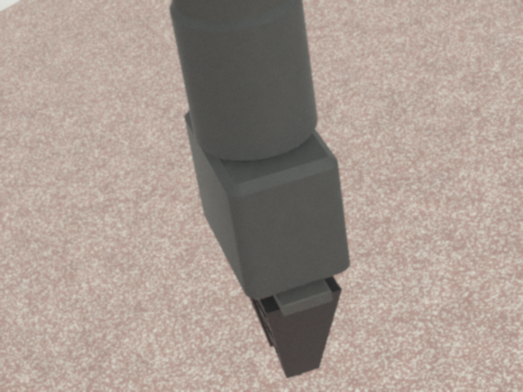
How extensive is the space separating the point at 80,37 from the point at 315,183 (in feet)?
11.846

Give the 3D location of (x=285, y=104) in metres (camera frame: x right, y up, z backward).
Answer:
(0.010, 0.037, -0.516)

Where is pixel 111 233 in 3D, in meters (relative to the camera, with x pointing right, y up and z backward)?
(-0.339, -0.086, -2.905)

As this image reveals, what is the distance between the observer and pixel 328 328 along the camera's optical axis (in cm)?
58.6

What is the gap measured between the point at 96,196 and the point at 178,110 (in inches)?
16.06

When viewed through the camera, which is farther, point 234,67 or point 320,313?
point 320,313

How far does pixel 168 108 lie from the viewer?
3405 mm

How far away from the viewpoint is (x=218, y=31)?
1.615 feet

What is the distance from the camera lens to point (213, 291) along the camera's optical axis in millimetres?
2586

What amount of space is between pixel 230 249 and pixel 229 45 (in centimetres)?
10.0

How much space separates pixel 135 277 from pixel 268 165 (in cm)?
221.4

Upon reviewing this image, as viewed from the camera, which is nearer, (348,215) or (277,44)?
(277,44)

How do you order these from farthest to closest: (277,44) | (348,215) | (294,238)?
(348,215) → (294,238) → (277,44)

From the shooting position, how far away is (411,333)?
7.509 feet

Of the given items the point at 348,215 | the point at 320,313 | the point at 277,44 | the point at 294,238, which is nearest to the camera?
the point at 277,44

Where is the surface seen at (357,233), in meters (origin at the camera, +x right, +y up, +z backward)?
(0.195, -0.077, -2.619)

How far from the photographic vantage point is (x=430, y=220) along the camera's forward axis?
8.484ft

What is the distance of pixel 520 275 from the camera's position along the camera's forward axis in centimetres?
234.6

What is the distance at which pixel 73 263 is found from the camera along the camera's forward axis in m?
2.839

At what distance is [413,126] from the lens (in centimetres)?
294.6

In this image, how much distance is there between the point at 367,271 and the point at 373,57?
973mm

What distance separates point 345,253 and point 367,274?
6.379ft
